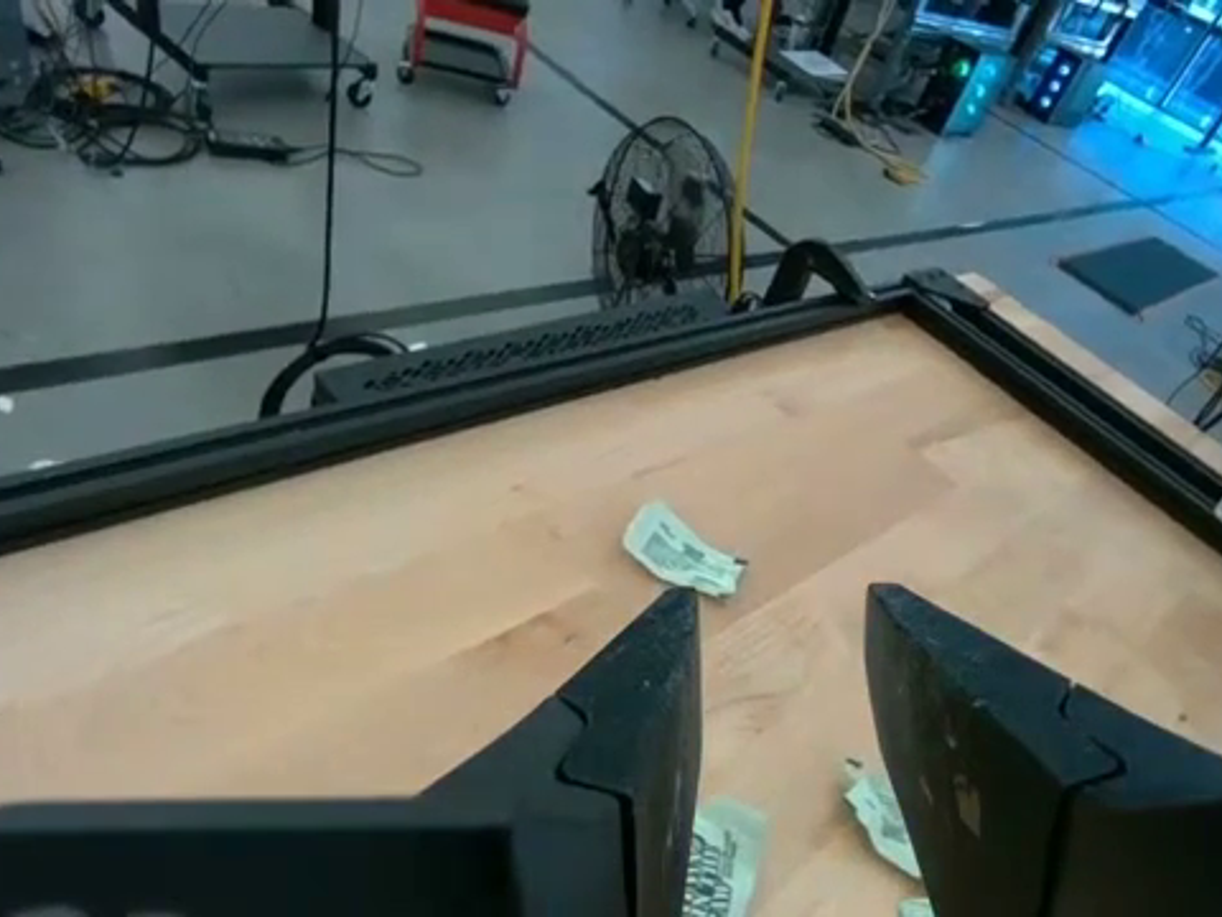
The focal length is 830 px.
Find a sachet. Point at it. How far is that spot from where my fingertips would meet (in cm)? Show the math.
Where the fingertips would meet: pixel (778, 611), depth ~ 11.0 cm
Sachet: pixel (675, 551), depth ~ 39.7 cm
Forward = object depth - fingertip depth = 39.7 - 11.0 = 28.7 cm
Right of the fingertips ~ -2.3 cm
Down from the fingertips ~ 2.1 cm
Straight-line distance = sqrt(forward**2 + right**2 + down**2) = sqrt(28.7**2 + (-2.3)**2 + 2.1**2) = 28.9 cm
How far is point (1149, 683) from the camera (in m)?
0.45
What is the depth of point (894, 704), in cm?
9.3
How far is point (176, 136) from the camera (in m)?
2.14
